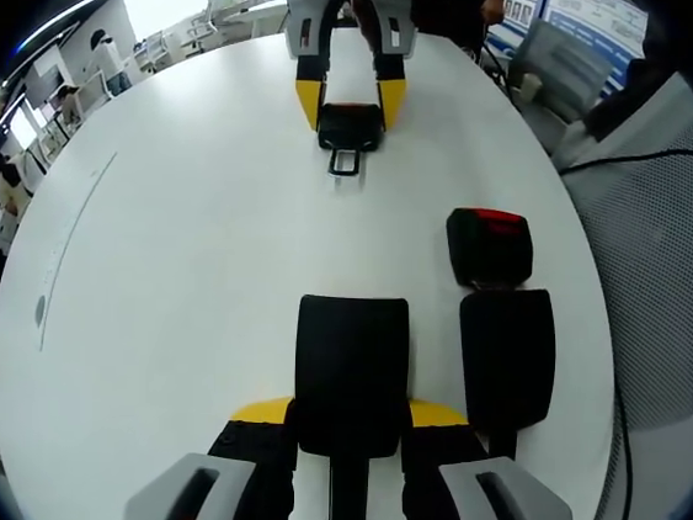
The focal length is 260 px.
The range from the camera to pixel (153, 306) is fifteen centimetres.
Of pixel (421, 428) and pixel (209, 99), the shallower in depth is pixel (421, 428).
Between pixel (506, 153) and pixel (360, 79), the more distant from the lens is pixel (360, 79).
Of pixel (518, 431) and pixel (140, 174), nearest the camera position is pixel (518, 431).
